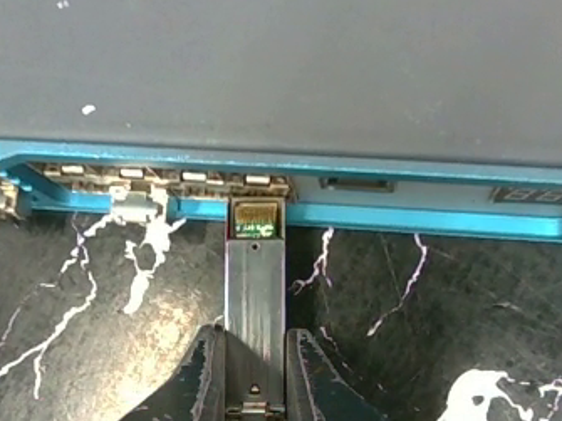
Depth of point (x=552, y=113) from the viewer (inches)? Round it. Approx. 5in.
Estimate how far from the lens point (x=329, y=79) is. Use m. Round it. Approx. 0.13m.
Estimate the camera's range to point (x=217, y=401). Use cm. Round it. Approx. 10cm.
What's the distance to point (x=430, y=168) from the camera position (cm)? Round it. Approx. 12cm.
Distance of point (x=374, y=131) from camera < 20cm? Yes.
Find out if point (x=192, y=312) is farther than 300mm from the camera No.
